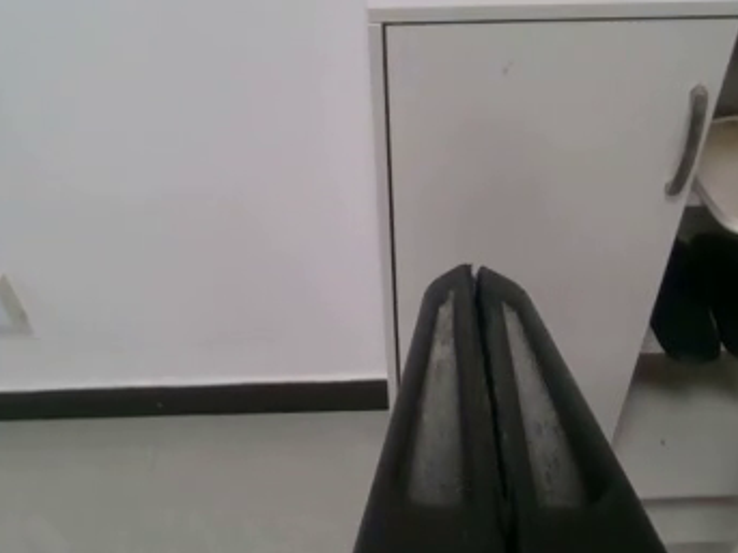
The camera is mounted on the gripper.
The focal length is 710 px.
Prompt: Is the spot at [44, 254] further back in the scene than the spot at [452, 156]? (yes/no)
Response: Yes.

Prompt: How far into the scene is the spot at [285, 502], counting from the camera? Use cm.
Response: Approximately 103.8 cm.

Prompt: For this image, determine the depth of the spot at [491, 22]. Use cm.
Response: Approximately 46.6 cm.

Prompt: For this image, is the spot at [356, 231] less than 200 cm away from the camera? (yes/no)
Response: Yes.

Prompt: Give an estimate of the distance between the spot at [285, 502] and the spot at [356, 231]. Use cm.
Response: Approximately 42.4 cm.

